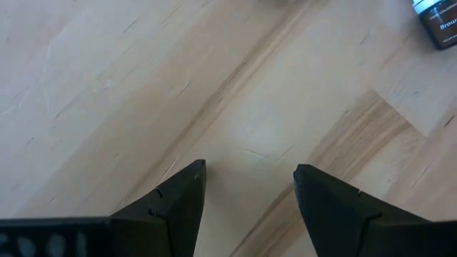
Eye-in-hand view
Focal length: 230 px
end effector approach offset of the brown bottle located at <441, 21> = 4 cm
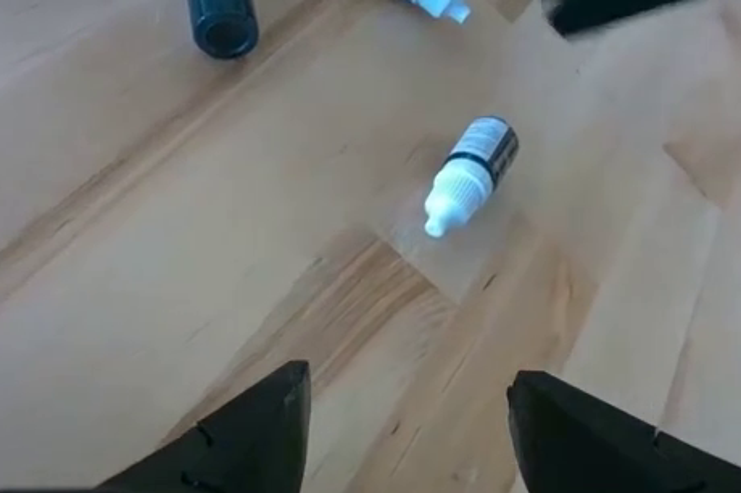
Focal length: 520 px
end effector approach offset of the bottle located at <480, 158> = 8 cm
